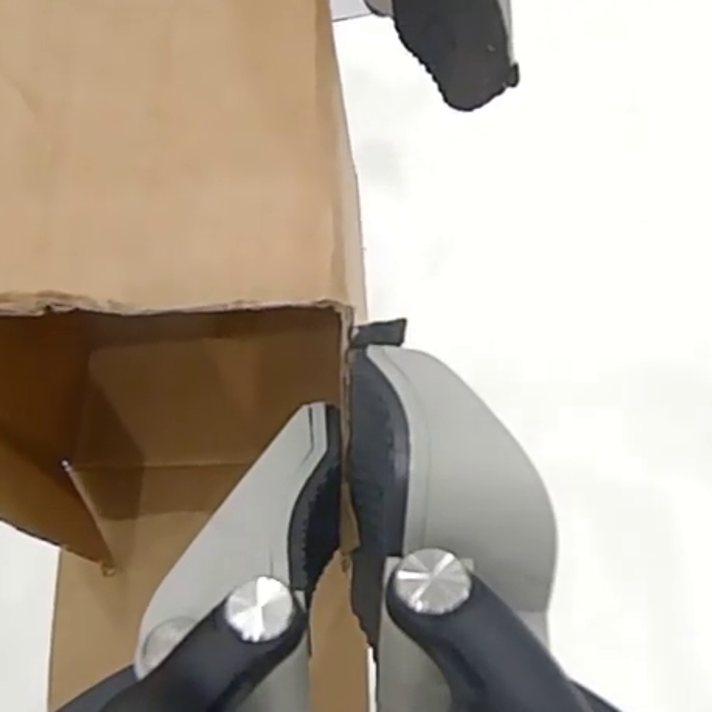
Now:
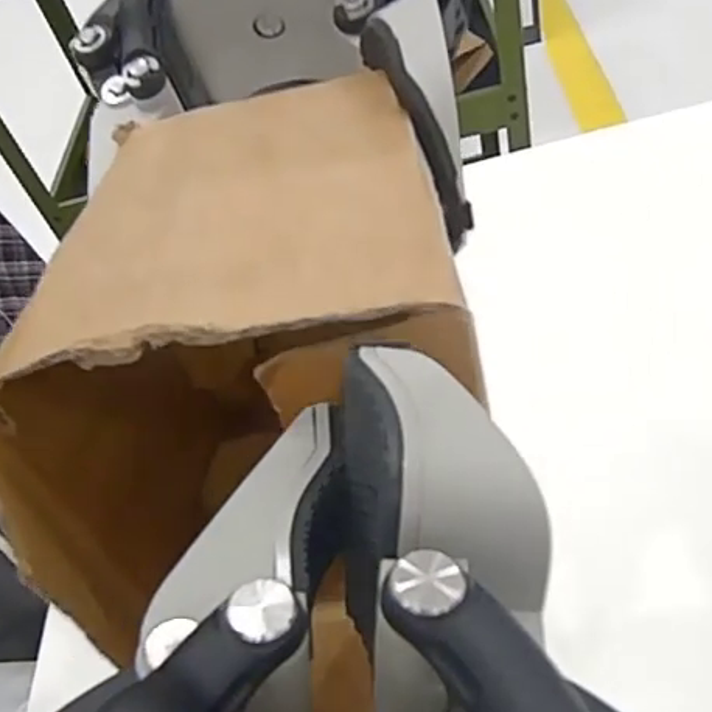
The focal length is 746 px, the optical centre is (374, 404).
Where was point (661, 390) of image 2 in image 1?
[588, 260]
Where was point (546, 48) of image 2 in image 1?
out of view
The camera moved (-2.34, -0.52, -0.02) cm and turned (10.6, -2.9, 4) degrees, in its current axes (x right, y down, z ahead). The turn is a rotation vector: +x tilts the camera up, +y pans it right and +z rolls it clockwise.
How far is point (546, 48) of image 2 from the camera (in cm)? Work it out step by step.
Match in image 1: out of view, so can't triangulate
Depth ~ 159.3 cm
